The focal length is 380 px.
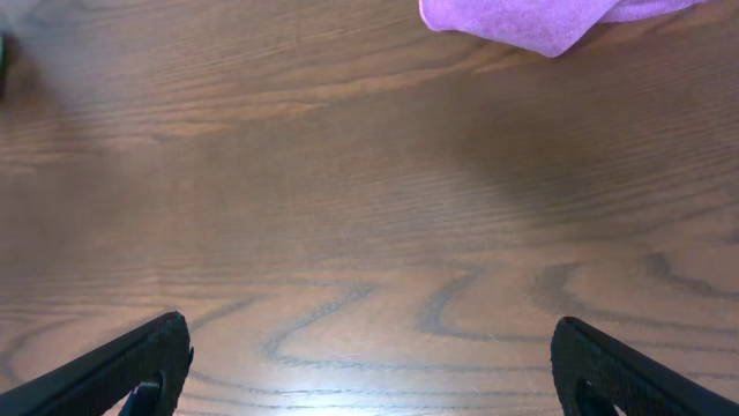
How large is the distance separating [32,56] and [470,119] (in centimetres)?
58.6

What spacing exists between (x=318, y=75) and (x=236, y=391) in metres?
0.30

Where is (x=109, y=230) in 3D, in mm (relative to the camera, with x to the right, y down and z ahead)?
(-274, 26, 396)

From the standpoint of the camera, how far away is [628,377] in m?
0.07

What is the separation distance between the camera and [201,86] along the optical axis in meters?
0.42

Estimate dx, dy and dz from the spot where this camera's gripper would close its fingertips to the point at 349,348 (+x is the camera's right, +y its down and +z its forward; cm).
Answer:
(-1.3, 8.0, 20.9)

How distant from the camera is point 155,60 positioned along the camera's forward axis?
0.44 metres

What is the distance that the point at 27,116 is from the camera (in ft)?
1.56

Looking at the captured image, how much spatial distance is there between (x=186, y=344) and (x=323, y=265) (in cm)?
23.3

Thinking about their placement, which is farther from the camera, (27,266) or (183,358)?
(27,266)

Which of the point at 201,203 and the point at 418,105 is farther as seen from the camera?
the point at 201,203

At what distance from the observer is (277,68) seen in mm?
396

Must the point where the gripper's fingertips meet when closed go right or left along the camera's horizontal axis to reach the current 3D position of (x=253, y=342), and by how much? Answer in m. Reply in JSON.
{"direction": "left", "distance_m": 0.098}

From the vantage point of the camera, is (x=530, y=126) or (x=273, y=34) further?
(x=273, y=34)

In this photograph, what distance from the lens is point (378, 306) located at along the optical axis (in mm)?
307

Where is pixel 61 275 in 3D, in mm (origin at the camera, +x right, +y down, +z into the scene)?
(-325, 74, 396)

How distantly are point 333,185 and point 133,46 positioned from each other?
33.5cm

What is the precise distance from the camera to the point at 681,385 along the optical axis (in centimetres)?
6.2

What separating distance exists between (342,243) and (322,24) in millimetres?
236

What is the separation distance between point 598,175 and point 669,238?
0.07 meters

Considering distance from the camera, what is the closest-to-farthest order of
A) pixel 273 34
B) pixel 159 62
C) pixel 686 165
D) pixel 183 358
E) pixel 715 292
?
pixel 183 358
pixel 715 292
pixel 686 165
pixel 273 34
pixel 159 62

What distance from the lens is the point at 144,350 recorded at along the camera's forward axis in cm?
7.7

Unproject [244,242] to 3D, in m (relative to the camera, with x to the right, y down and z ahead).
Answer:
(-0.115, 0.034, 0.353)

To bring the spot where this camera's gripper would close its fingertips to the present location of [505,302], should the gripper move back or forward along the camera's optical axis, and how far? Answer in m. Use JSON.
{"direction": "forward", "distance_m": 0.190}

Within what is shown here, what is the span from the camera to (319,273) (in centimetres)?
32.7

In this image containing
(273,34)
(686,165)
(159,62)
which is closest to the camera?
(686,165)

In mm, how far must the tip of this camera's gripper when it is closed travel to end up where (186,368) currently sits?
46
